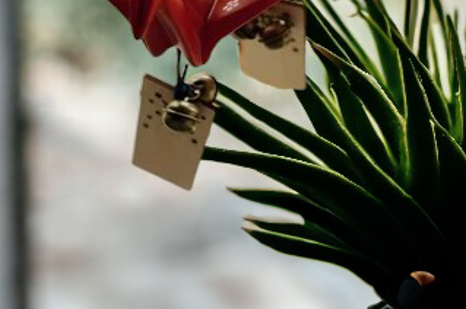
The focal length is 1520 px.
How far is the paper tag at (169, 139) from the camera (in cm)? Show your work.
Opposite edges: (200, 79), (186, 190)
Real span ≈ 3.1 cm
Span in the image = √((200 − 186)² + (190 − 79)²) = 112 px
Distance from the camera = focal length × real span ÷ span in the image = 1520 × 3.1 ÷ 112 = 42.1 cm
